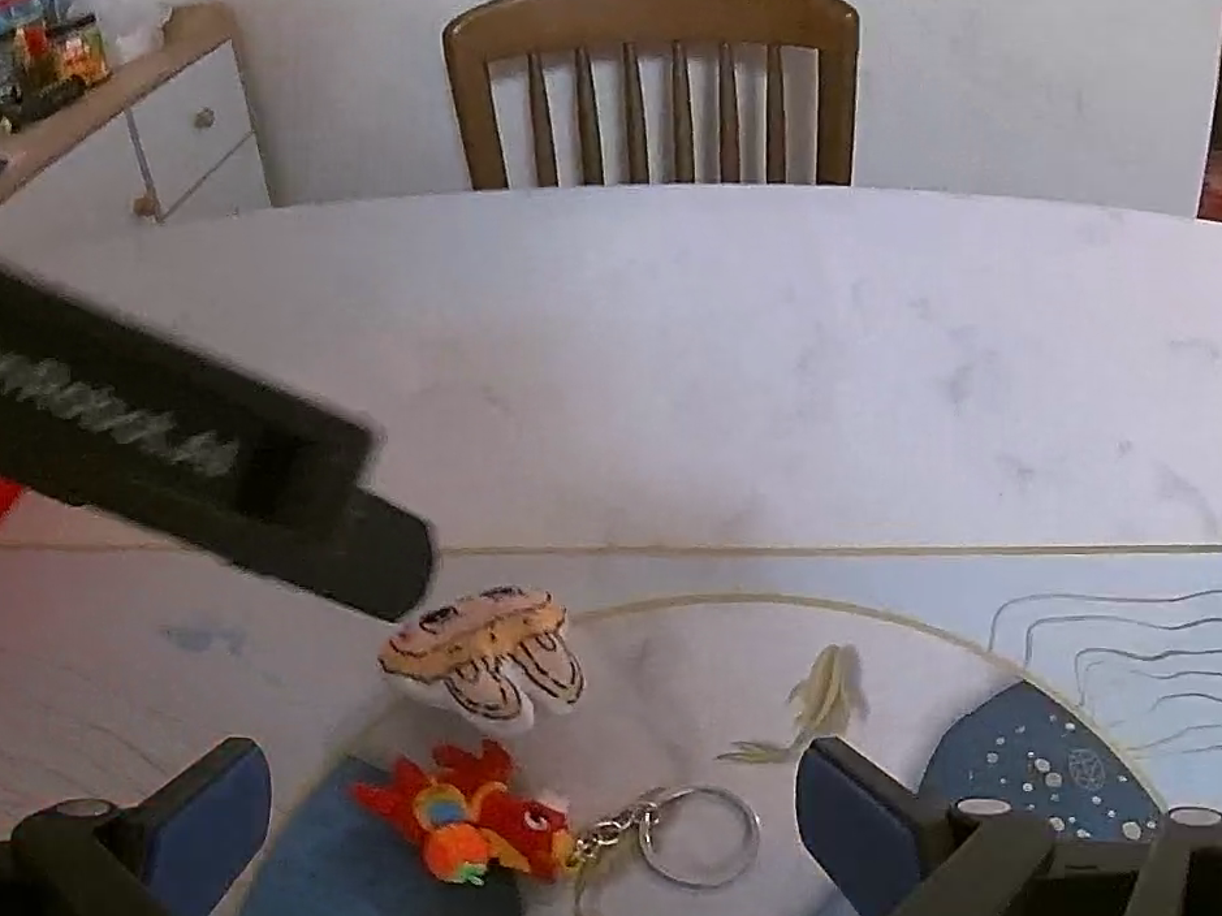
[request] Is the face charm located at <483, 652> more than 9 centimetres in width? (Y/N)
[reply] N
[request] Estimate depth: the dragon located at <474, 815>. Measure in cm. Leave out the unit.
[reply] 23.1
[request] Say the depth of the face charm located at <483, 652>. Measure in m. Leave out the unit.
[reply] 0.249
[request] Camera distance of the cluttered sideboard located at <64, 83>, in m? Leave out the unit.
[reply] 0.872
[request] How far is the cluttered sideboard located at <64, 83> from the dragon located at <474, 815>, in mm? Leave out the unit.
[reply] 965
